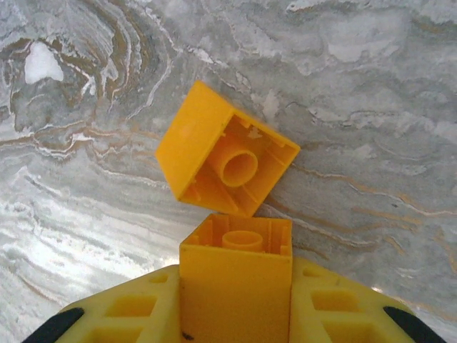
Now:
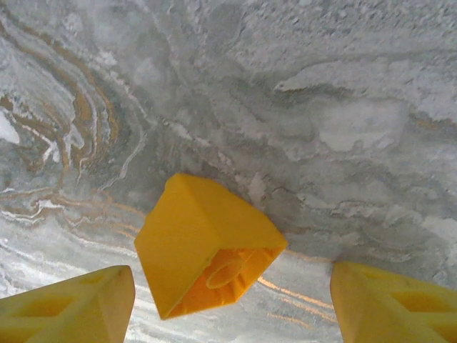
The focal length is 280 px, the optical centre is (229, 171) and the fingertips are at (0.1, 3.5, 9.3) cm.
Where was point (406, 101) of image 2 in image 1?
[408, 8]
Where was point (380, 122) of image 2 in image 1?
[385, 30]
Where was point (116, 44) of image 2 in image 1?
out of view
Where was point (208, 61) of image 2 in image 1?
out of view
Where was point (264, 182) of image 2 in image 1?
[278, 98]
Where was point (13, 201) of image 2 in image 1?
[50, 137]
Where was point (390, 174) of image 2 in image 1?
[397, 81]
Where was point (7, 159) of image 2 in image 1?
[50, 96]
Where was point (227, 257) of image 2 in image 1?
[240, 141]
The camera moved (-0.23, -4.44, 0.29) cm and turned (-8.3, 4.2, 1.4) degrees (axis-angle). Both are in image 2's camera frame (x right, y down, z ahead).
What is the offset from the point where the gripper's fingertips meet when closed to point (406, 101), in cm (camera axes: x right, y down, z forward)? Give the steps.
Same point in image 1: (408, 8)
Lens distortion: small
With the camera's turn undone = (408, 8) rotated by (8.3, -4.2, -1.4) degrees = (392, -47)
Parallax in y = -47 − 101 = -148 px
Pixels from centre = -47 − 171 = -218 px
Depth = (focal length × move down − pixels from centre × move ahead) ÷ parallax = (280 × (-4.44) − (-218) × 0.29) ÷ (-148) = (-1243.2 − (-63.22)) ÷ (-148) = -1179.98 ÷ (-148) = 8.0 cm
Right of the camera = (x − centre x) × depth ÷ focal length = (406 − 229) × 8.0 ÷ 280 = 5.1 cm
Down from the camera = (y − centre y) × depth ÷ focal length = (101 − 171) × 8.0 ÷ 280 = -2.0 cm
From the fingertips = (right, down, depth) − fingertips = (5.1, -2.0, 8.0) − (0.1, 3.5, 9.3) = (5.0, -5.5, -1.3) cm
Between the fingers? no
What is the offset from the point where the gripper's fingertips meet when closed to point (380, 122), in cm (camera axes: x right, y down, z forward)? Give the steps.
Same point in image 1: (385, 30)
Lens distortion: small
With the camera's turn undone = (385, 30) rotated by (8.3, -4.2, -1.4) degrees = (367, -22)
Parallax in y = -22 − 122 = -144 px
Pixels from centre = -22 − 171 = -193 px
Depth = (focal length × move down − pixels from centre × move ahead) ÷ parallax = (280 × (-4.44) − (-193) × 0.29) ÷ (-144) = (-1243.2 − (-55.97)) ÷ (-144) = -1187.23 ÷ (-144) = 8.2 cm
Right of the camera = (x − centre x) × depth ÷ focal length = (380 − 229) × 8.2 ÷ 280 = 4.4 cm
Down from the camera = (y − centre y) × depth ÷ focal length = (122 − 171) × 8.2 ÷ 280 = -1.4 cm
From the fingertips = (right, down, depth) − fingertips = (4.4, -1.4, 8.2) − (0.1, 3.5, 9.3) = (4.3, -4.9, -1.1) cm
Between the fingers? no
